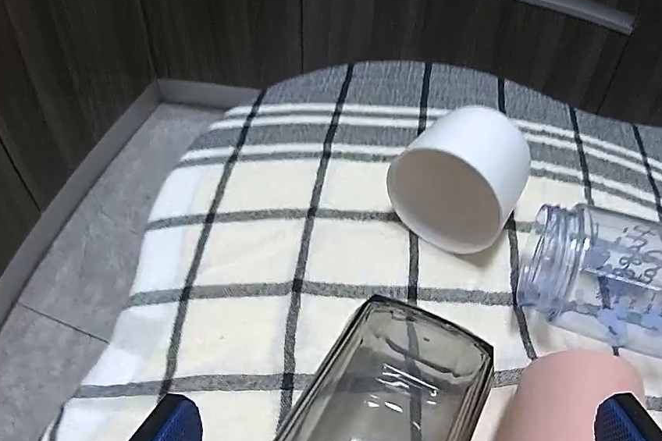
If I add a logo on one half, which half makes it overlap the white cup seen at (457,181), left or right?

right

For someone standing behind the camera and looking the same way, is the white cup to their left or right?

right

